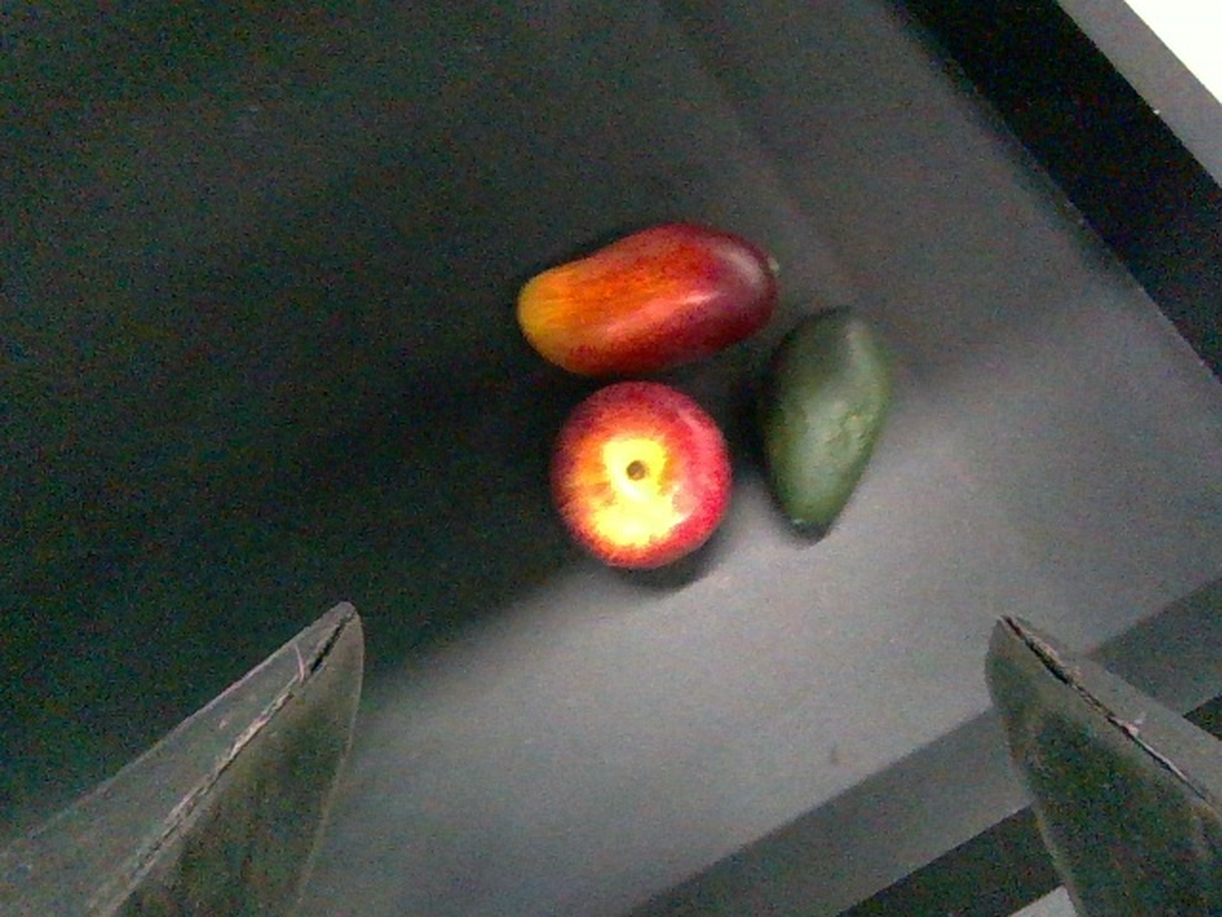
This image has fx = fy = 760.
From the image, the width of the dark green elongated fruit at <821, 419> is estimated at 5.2 centimeters.
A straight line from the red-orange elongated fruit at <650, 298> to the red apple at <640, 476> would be 8.3 centimeters long.
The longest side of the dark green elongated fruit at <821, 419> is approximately 9.1 centimeters.
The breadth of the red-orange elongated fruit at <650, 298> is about 6.2 centimeters.
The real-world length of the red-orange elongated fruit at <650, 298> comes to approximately 11.8 centimeters.
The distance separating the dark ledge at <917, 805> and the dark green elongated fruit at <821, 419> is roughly 17.0 centimeters.
